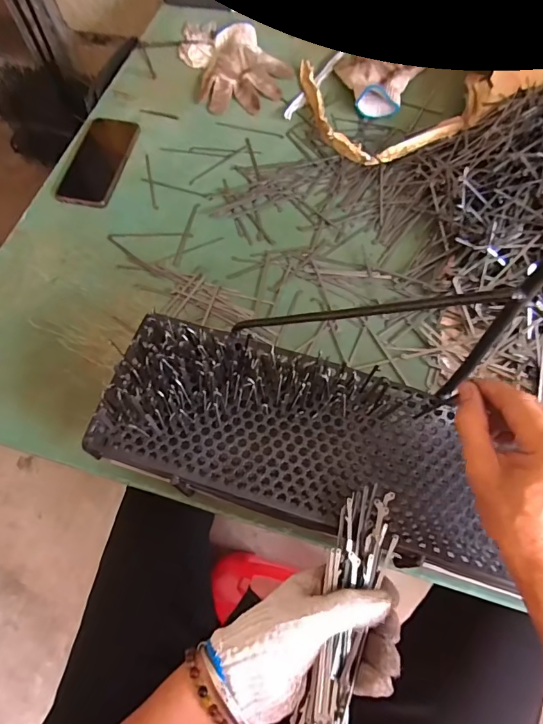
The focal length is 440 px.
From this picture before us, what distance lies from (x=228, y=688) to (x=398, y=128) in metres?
0.722

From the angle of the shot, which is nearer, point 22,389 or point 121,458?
point 121,458

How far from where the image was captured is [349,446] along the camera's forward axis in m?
0.390

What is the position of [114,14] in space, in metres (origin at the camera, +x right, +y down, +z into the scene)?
(-0.408, -0.903, 1.133)

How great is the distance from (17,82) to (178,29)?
2.731 ft

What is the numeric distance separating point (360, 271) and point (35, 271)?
42.2 centimetres

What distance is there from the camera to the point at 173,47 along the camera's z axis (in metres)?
0.759

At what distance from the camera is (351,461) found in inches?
15.17

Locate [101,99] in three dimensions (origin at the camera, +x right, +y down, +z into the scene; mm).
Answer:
(-272, -421, 698)

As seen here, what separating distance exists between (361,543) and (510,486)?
0.124m

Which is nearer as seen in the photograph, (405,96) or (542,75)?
(542,75)

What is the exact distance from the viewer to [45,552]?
1.019 m

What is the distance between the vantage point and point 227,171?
0.645m

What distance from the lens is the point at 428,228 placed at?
582mm

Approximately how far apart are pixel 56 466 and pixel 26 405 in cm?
66.0

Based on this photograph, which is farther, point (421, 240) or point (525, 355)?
point (421, 240)

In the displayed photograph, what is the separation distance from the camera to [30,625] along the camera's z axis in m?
0.940

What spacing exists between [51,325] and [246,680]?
17.31 inches

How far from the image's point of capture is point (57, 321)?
0.540 metres

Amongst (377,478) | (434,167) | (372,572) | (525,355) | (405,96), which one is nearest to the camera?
(372,572)

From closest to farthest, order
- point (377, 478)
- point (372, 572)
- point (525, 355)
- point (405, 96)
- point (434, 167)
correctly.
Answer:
point (372, 572) → point (377, 478) → point (525, 355) → point (434, 167) → point (405, 96)

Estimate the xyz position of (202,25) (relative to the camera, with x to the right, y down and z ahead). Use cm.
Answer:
(-12.2, -59.6, 77.3)

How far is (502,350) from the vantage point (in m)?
0.490
